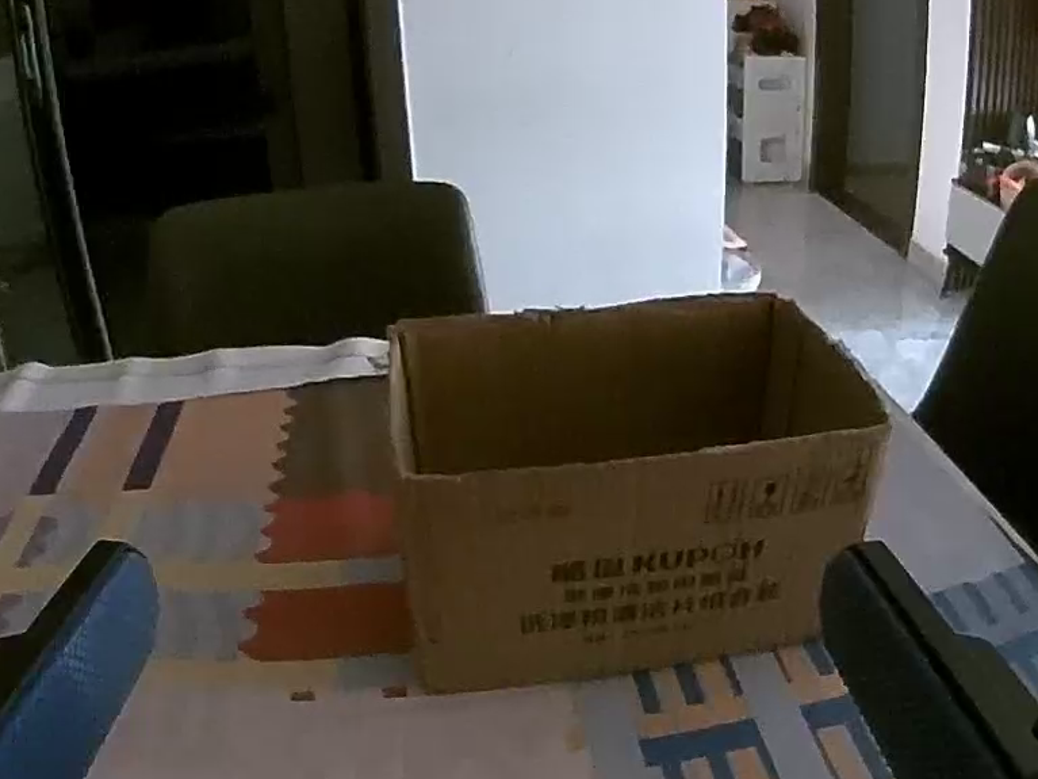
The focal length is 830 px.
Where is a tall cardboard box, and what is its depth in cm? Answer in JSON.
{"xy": [636, 484], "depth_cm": 35.0}
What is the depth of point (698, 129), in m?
1.537
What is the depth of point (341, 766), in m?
0.369
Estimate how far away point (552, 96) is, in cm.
149.0
